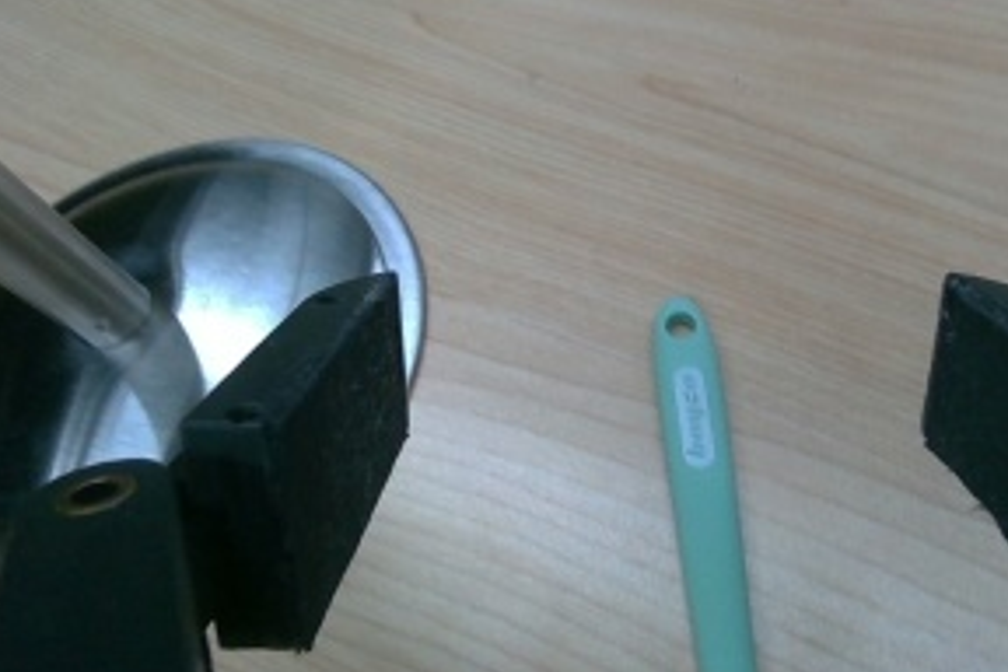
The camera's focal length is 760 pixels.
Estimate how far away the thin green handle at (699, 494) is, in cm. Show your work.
Real size ≈ 1.4 cm
Edge pixels: (672, 498), (735, 490)
Size in pixels = √((735 - 672)² + (498 - 490)²) = 64 px
Depth = focal length · real size / size in pixels = 760 · 1.4 / 64 = 16.6 cm
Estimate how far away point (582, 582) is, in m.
0.16
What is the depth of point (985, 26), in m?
0.24
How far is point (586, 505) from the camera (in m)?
0.17
